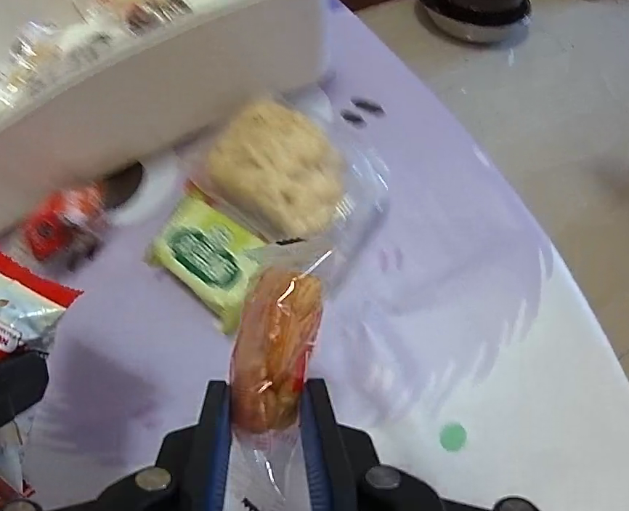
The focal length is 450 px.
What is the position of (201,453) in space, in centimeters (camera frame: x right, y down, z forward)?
(-2.3, 4.1, 8.3)

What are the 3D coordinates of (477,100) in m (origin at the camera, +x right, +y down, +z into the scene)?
(0.436, -0.407, 1.069)

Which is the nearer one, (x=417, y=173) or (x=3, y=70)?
(x=417, y=173)

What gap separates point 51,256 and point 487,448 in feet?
0.812

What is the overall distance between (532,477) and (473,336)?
0.072 meters

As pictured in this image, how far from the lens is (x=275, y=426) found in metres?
0.107

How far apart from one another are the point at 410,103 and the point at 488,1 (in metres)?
1.067

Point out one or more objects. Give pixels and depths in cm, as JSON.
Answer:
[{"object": "purple table", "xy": [445, 301], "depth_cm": 20.2}]

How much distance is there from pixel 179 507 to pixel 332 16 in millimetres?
322

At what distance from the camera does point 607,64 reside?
107.6 cm

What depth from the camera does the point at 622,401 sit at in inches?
6.63

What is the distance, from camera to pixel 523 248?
0.676 feet

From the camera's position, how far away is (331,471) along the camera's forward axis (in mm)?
80

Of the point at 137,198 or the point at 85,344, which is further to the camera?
the point at 137,198

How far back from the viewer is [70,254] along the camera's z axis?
24.4cm

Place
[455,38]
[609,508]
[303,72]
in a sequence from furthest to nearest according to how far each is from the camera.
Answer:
[455,38] → [303,72] → [609,508]

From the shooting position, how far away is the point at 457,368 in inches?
7.43

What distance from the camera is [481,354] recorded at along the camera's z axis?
19.0 cm
